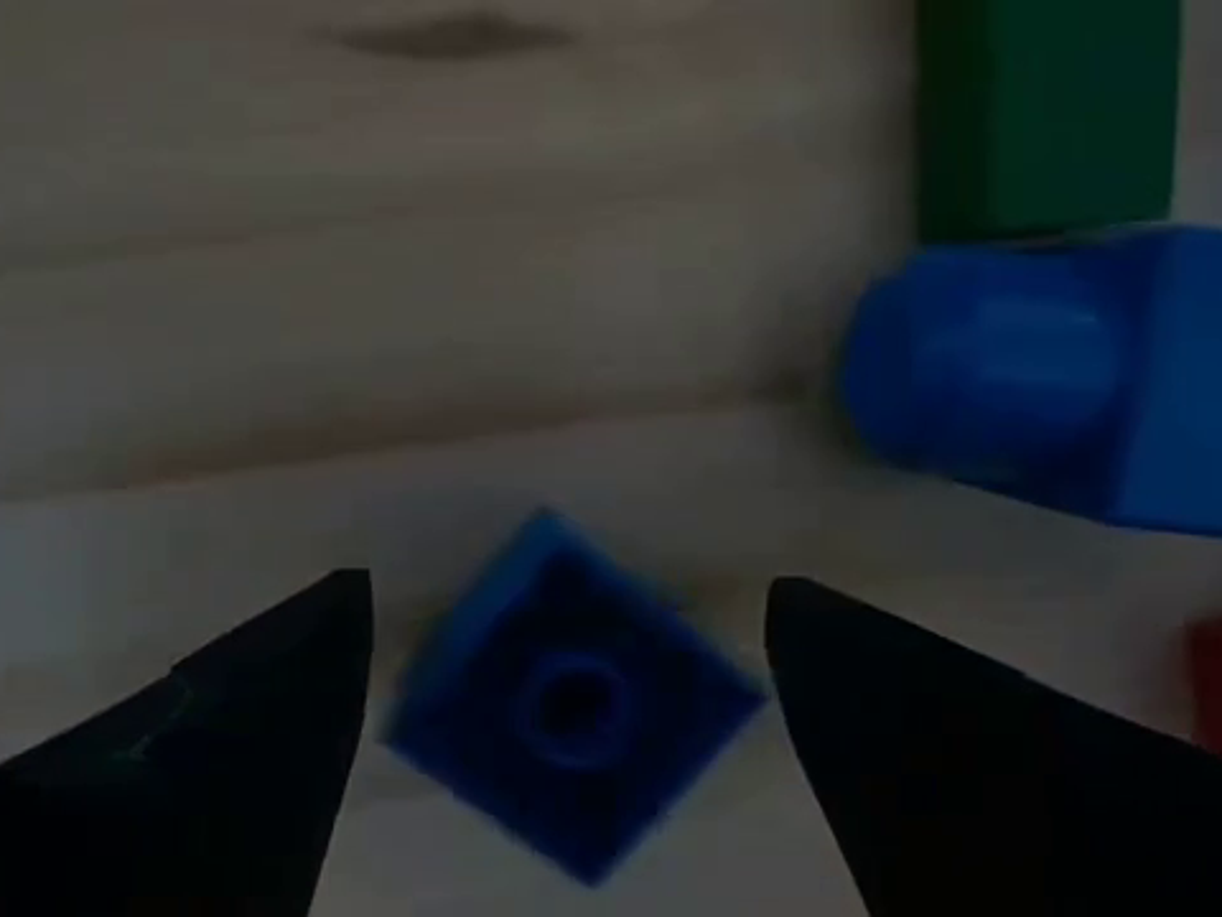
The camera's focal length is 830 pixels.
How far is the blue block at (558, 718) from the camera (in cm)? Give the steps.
Physical span ≈ 3.3 cm
Endpoints: (487, 811), (654, 596)
Span in pixels = sqrt((654 - 487)^2 + (811 - 596)^2) = 272 px
Depth = focal length * physical span / span in pixels = 830 * 3.3 / 272 = 10.1 cm
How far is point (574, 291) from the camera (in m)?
0.111
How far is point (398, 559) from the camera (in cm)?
11.5
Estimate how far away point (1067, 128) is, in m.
0.095
